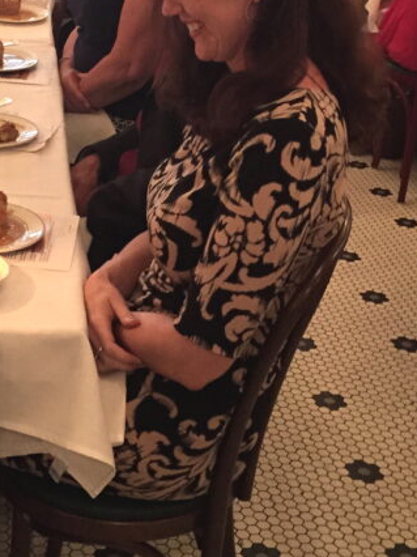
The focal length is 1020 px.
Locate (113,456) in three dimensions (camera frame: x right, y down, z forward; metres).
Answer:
(-0.14, 0.26, 1.52)

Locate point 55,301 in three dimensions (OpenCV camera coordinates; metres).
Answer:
(-0.22, 0.03, 1.49)

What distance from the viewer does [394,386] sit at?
291cm

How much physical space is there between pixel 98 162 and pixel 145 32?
1.21 ft

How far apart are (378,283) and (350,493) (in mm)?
1102

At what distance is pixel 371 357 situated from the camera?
120 inches

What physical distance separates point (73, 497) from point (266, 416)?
1.10ft

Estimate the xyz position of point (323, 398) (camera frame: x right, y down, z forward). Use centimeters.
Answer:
(30, 31, 283)

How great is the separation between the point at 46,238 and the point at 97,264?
576mm

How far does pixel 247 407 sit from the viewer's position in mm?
1558

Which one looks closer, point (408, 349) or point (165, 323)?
point (165, 323)

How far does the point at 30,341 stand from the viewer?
1412 millimetres

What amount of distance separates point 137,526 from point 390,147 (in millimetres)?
3199

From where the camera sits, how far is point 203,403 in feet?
5.17

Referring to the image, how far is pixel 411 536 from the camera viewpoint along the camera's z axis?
2390 millimetres

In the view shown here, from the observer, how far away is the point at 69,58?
3.01 metres

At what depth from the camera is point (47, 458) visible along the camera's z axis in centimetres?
163

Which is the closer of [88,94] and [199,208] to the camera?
[199,208]

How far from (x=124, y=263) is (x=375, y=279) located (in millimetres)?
1779

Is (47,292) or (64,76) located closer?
(47,292)

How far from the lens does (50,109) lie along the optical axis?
2270 millimetres
